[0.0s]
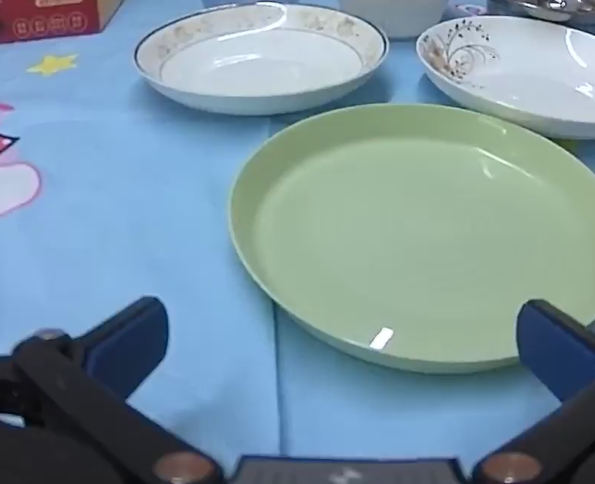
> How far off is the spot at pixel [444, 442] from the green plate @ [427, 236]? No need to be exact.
Roughly 107 mm.
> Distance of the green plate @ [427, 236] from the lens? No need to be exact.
About 256 mm from the camera.
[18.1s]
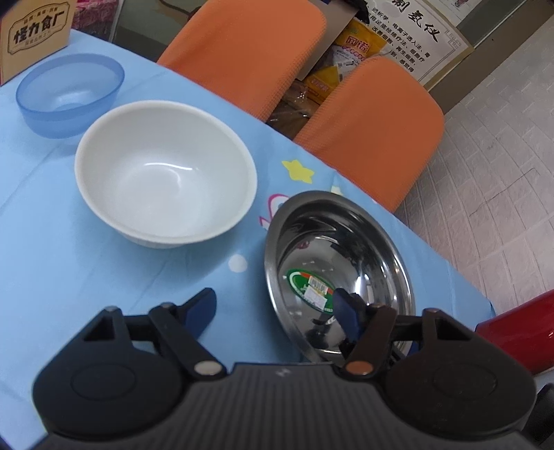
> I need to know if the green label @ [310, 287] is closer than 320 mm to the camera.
yep
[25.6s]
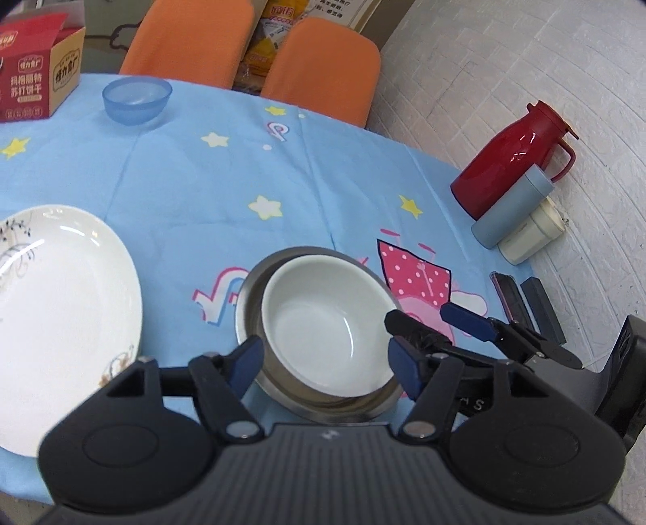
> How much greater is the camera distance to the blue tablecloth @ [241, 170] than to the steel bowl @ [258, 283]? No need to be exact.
Roughly 129 mm.
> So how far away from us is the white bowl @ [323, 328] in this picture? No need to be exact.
Somewhere near 251 mm.
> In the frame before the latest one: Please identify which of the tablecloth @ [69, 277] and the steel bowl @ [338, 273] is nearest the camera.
I'd say the tablecloth.
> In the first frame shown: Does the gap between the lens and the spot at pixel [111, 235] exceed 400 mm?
nope
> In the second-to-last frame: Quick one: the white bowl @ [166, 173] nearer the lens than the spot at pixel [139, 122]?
nope
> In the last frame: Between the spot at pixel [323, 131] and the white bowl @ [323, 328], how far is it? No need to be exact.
Roughly 382 mm.
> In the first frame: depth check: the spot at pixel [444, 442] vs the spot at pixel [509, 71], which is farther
The more distant is the spot at pixel [509, 71].
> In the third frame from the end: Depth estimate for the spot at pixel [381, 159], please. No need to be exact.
Its depth is about 302 mm.
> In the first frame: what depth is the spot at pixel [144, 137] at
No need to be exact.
The spot at pixel [144, 137] sits about 329 mm away.
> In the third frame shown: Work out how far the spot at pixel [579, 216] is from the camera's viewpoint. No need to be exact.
The camera is 454 mm from the spot at pixel [579, 216].
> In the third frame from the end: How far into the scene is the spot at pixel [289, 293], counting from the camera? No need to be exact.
Somewhere near 229 mm.
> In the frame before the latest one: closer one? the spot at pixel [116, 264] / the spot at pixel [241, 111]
Closer: the spot at pixel [116, 264]
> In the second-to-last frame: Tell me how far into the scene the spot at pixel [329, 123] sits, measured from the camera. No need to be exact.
About 662 mm from the camera.
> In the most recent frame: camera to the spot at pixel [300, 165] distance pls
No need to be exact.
I'd say 400 mm.
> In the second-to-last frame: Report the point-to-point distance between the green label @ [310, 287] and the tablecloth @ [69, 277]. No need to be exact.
Around 165 mm.
